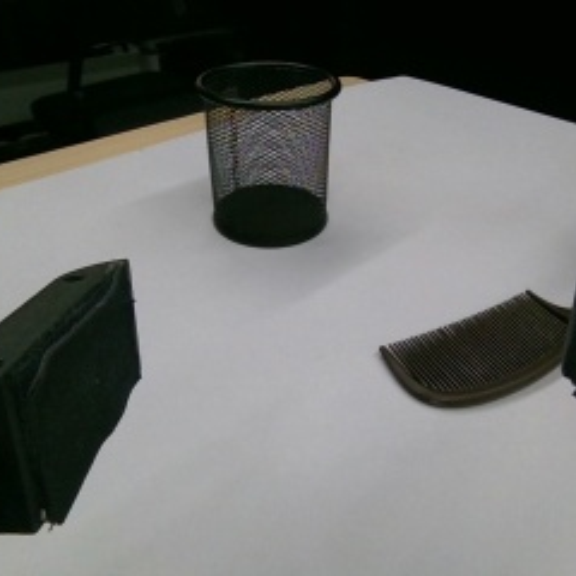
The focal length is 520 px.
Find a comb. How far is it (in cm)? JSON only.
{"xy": [462, 366], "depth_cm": 27.0}
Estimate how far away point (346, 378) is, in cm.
26.4
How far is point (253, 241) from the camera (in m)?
0.354
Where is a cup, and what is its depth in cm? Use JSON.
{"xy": [265, 138], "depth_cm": 30.8}
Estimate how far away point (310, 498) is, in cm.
21.1
